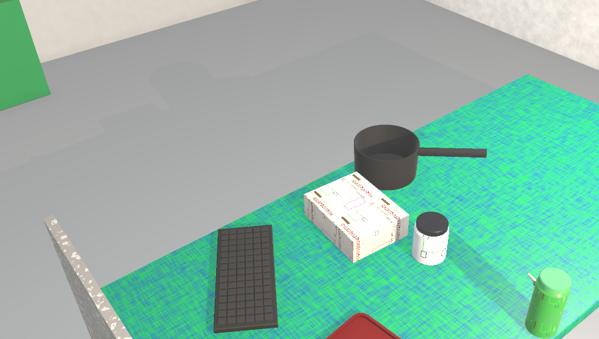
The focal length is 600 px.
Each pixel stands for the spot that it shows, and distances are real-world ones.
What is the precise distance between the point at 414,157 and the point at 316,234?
1.073 ft

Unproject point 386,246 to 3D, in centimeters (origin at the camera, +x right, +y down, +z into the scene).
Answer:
(20.0, 17.7, 139.1)

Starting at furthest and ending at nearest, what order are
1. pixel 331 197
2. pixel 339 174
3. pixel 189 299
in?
1. pixel 339 174
2. pixel 331 197
3. pixel 189 299

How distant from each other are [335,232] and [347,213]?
0.054 metres

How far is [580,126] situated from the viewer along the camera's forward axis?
5.735 ft

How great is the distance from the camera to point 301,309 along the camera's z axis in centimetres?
125.5

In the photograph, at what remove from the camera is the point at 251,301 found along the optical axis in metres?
1.256

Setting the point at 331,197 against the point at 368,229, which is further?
the point at 331,197

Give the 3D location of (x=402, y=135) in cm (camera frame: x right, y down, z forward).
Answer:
(28.0, -9.1, 162.7)

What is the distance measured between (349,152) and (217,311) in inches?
69.32

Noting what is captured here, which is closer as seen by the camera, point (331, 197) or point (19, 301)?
point (331, 197)

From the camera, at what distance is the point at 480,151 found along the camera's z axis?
146.7 centimetres

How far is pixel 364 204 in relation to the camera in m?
1.414

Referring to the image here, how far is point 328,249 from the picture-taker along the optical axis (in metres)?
1.393

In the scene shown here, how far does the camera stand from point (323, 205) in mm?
1417

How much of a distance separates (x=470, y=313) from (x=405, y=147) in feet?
1.796

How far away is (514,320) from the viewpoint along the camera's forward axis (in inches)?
47.53

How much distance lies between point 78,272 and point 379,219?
0.654 m

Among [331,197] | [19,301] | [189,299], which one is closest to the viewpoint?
[189,299]

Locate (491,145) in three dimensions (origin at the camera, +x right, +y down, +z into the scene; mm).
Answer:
(543, -69, 1695)

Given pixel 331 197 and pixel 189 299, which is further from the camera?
pixel 331 197

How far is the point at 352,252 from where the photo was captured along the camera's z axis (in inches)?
52.70

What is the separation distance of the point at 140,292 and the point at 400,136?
0.786 m
